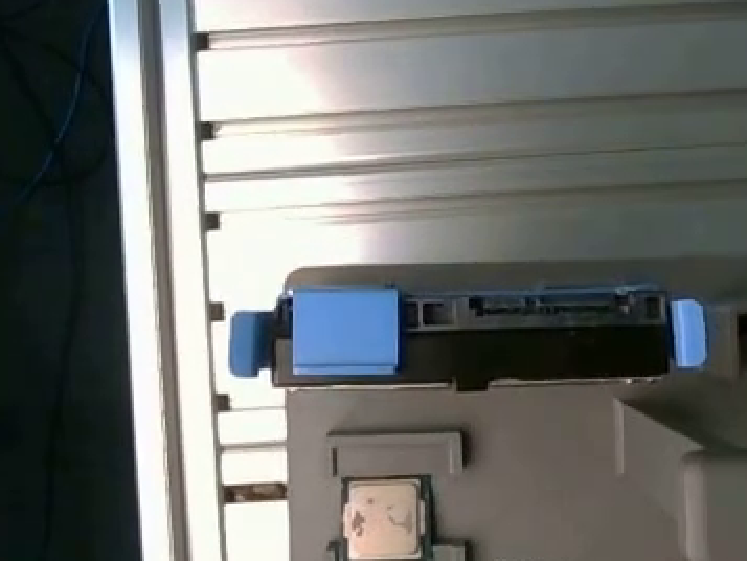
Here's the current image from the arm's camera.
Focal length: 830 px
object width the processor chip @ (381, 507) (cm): 3
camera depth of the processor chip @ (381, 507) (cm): 35
